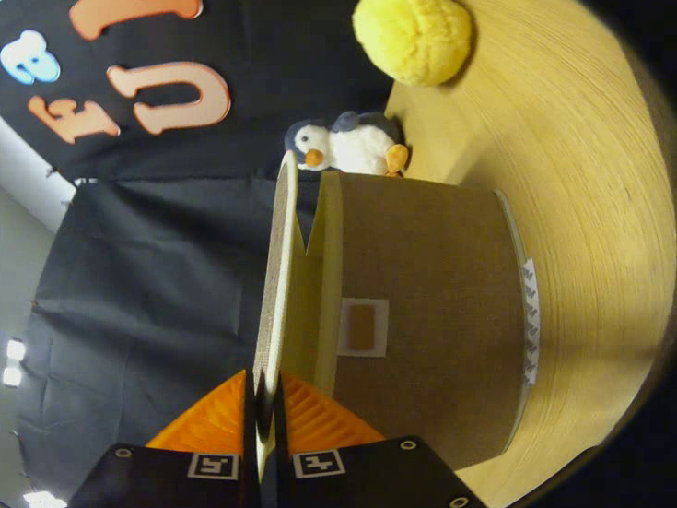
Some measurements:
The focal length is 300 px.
Farther one, the black booth cloth @ (142, 289) or the brown fabric storage box @ (426, 316)?
A) the black booth cloth
B) the brown fabric storage box
Answer:
A
Could you estimate how far the plush penguin @ (348, 147) is from the camera?
A) 47.2 cm
B) 70.2 cm
C) 31.7 cm
Answer:
A
Compute the depth of point (447, 230) in camera coordinates.
A) 11.3 cm
B) 21.0 cm
Answer:
B
